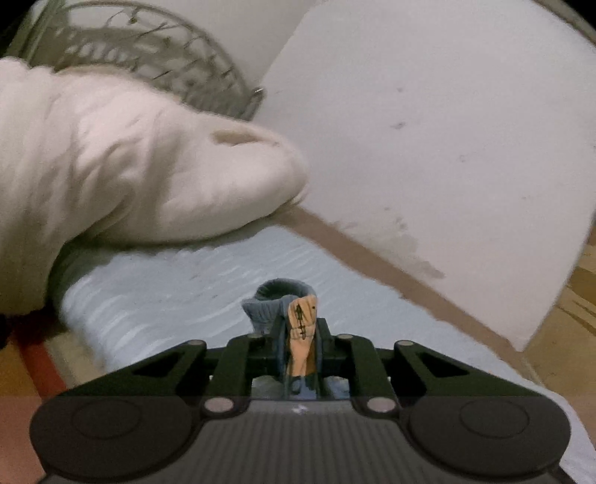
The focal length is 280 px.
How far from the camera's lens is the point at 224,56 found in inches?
48.04

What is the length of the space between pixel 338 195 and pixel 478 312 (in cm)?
108.2

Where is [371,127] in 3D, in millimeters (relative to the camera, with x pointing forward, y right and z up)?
(1486, 421, 739)

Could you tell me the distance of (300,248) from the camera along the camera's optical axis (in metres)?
0.67

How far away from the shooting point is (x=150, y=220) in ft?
0.94

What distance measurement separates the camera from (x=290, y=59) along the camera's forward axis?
5.246 ft

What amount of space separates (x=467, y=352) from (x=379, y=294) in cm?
25.7

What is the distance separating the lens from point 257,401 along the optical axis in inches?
2.33

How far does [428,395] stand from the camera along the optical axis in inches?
2.37

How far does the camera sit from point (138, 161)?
0.705 feet

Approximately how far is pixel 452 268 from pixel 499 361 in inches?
36.91

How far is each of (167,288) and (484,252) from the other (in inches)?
62.57

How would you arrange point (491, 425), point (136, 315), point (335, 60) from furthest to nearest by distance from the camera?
1. point (335, 60)
2. point (136, 315)
3. point (491, 425)

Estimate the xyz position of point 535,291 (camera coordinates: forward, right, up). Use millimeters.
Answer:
(1203, 1401, -225)

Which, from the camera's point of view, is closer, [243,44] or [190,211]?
[190,211]

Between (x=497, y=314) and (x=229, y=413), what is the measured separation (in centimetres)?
174.9

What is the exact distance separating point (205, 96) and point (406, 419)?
1.60m

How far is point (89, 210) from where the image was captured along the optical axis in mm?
188

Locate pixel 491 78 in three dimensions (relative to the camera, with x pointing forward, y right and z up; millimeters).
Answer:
(1167, 1206, 1102)

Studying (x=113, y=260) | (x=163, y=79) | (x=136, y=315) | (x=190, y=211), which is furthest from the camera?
(x=163, y=79)

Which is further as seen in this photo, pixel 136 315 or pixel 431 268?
pixel 431 268

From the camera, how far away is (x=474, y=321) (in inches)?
51.22

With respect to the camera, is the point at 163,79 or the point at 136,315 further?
the point at 163,79
